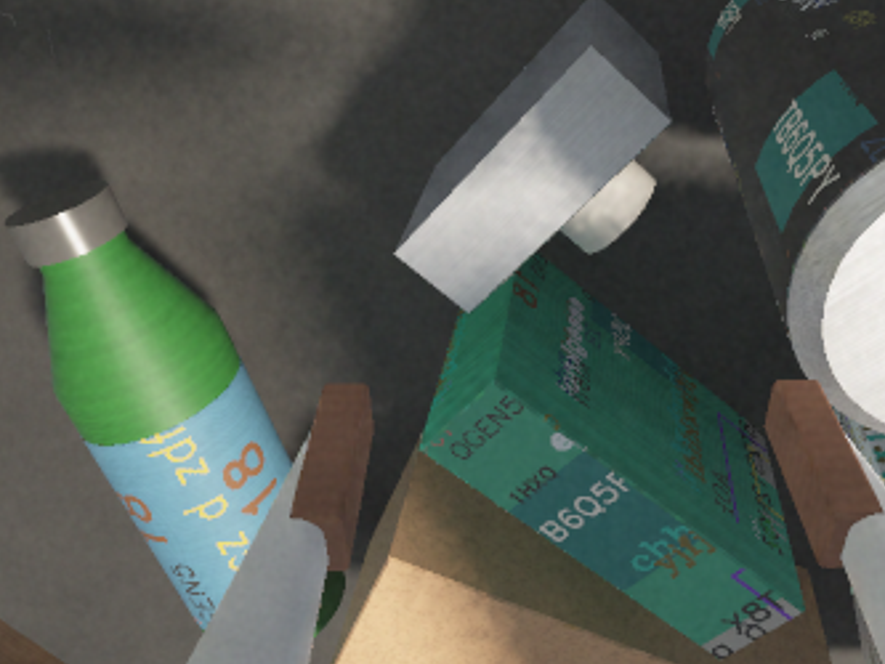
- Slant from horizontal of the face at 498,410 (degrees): 0
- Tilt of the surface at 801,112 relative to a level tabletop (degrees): 90
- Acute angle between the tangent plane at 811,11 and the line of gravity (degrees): 0
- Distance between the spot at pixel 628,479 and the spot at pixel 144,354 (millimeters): 144
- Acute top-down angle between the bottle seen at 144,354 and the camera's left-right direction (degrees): 73
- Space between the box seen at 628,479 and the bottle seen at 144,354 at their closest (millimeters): 73
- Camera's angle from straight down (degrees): 34
